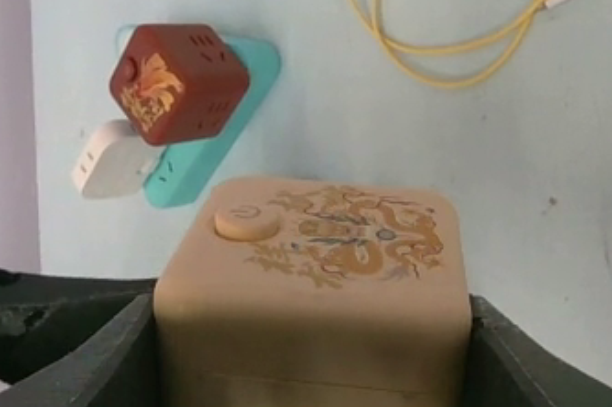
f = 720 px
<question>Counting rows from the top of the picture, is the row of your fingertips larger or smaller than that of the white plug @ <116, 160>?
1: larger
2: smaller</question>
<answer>1</answer>
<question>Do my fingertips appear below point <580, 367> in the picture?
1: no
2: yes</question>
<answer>1</answer>
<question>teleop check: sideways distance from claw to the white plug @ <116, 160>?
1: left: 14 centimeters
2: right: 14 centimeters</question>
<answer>1</answer>
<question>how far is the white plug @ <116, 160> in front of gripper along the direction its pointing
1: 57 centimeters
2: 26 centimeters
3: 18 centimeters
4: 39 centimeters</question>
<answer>2</answer>
